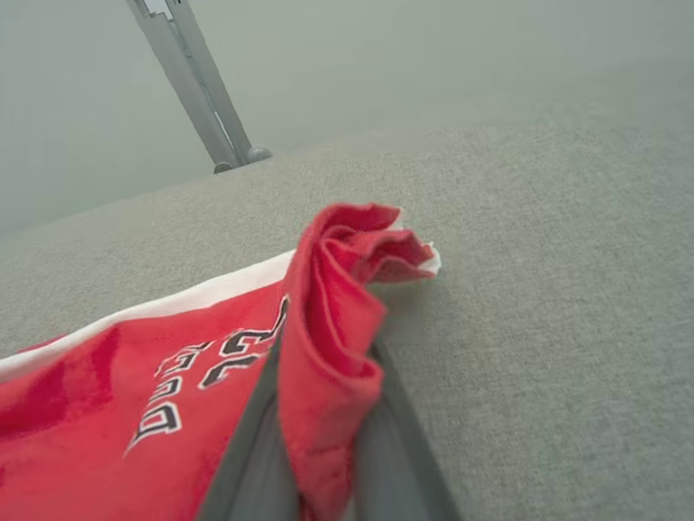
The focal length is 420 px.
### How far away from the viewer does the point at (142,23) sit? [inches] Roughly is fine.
22 in

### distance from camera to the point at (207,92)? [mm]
634 mm

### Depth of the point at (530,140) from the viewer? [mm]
276 mm

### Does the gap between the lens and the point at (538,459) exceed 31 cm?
no

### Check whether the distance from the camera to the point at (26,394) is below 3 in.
no

